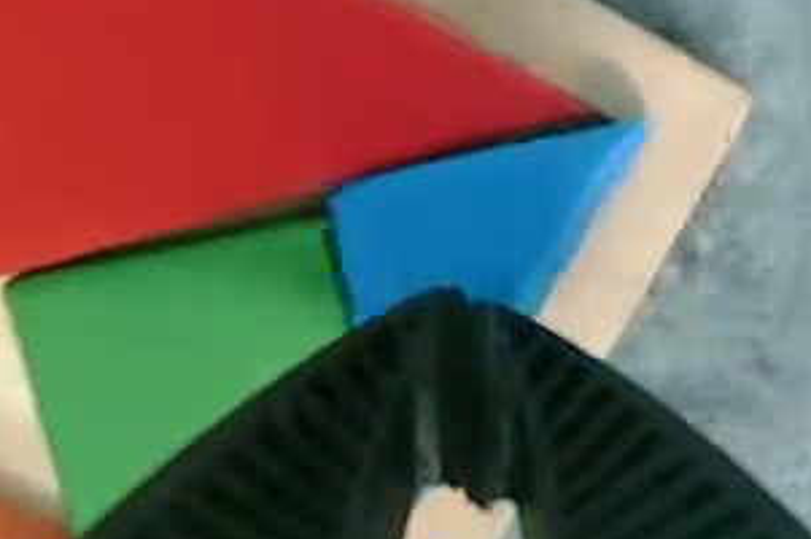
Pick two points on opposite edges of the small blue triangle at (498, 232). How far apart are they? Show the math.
Real size ~ 1.7 cm
Edge pixels: (482, 149), (514, 307)
Apparent size = sqrt((514 - 482)**2 + (307 - 149)**2) = 161 px
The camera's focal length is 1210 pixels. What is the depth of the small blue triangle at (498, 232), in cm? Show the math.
Distance = focal length * real size / apparent size = 1210 * 1.7 / 161 = 12.8 cm
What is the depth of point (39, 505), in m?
0.138
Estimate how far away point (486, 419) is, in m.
0.114
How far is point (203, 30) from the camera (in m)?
0.121
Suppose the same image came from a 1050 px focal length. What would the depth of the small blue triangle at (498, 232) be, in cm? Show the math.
Distance = focal length * real size / apparent size = 1050 * 1.7 / 161 = 11.1 cm
